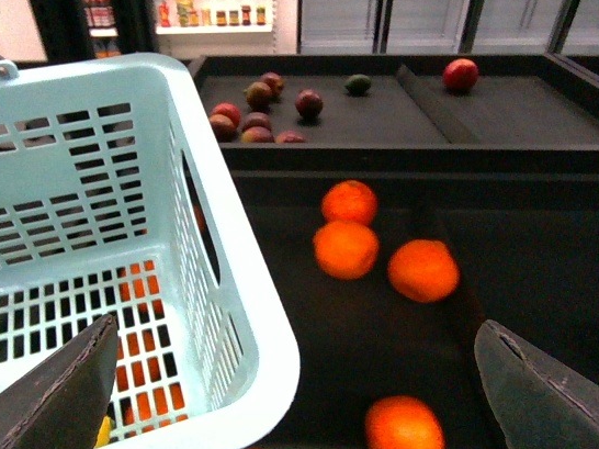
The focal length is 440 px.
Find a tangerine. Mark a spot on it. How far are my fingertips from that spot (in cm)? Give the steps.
Where the fingertips would meet: at (294, 334), depth ≈ 10.0 cm
Tangerine: at (405, 434), depth ≈ 42.9 cm
Forward = object depth − fingertip depth = 42.9 − 10.0 = 32.9 cm
Right of the fingertips ≈ 13.5 cm
Down from the fingertips ≈ 17.3 cm
Total distance = √(forward² + right² + down²) = √(32.9² + 13.5² + 17.3²) = 39.5 cm
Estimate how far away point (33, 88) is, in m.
0.307
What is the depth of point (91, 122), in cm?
33.6
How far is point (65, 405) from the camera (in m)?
0.076
